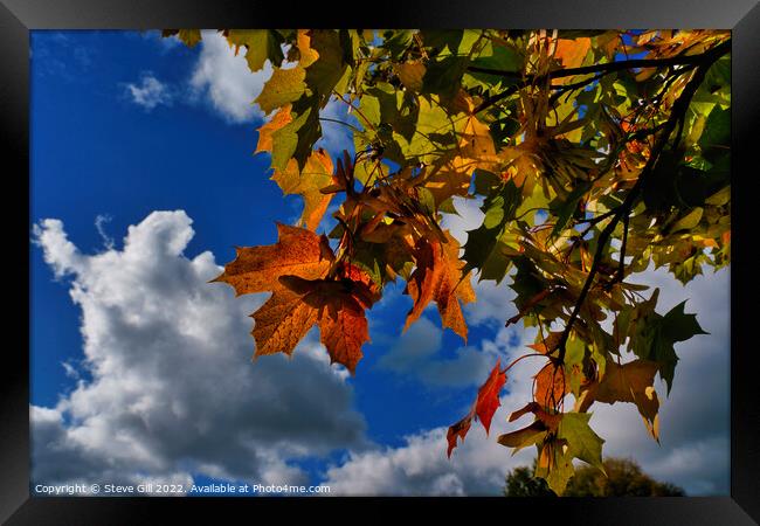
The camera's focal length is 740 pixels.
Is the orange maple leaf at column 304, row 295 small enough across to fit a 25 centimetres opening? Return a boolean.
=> true
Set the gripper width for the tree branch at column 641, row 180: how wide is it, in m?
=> Looks like 0.009 metres.
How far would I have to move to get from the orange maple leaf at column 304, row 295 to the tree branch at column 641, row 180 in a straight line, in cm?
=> About 37.5 centimetres, straight-line.
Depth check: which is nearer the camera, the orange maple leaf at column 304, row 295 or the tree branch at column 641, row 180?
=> The orange maple leaf, by the look of it.
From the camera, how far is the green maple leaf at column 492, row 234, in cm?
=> Around 70.7 centimetres.
